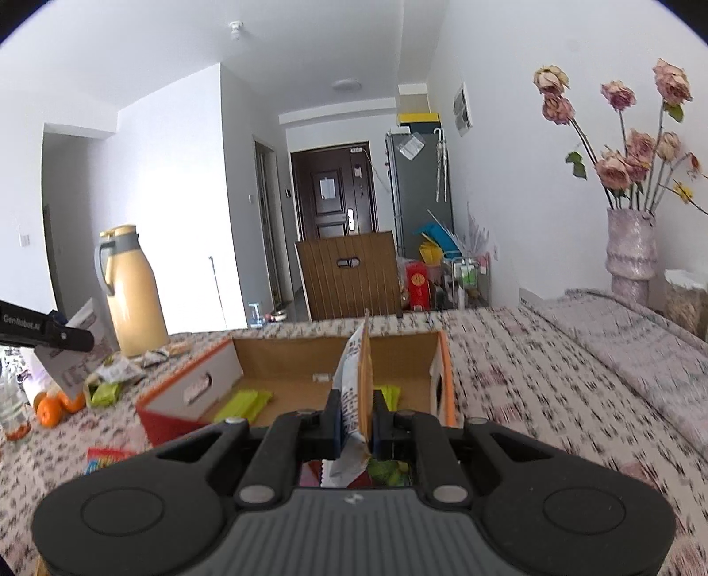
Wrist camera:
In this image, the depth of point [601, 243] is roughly 0.78 m.
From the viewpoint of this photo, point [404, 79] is 2.92 m away.
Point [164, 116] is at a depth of 2.33 m.
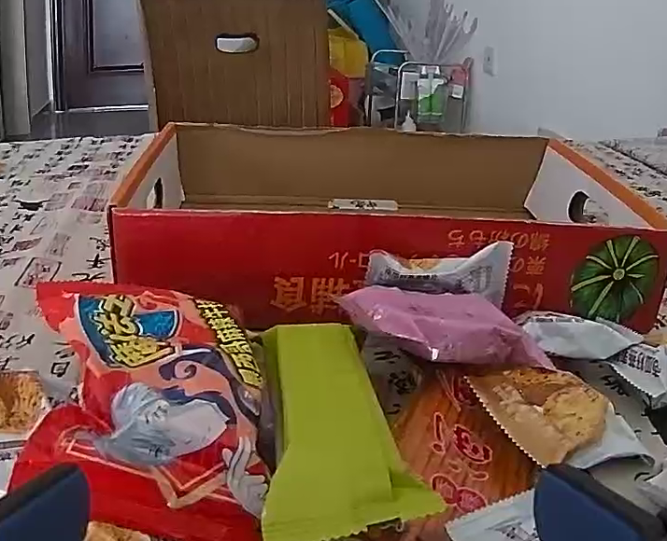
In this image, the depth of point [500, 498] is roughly 0.26 m.
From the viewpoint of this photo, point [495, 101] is 2.08 m away.
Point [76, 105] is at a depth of 4.54 m.
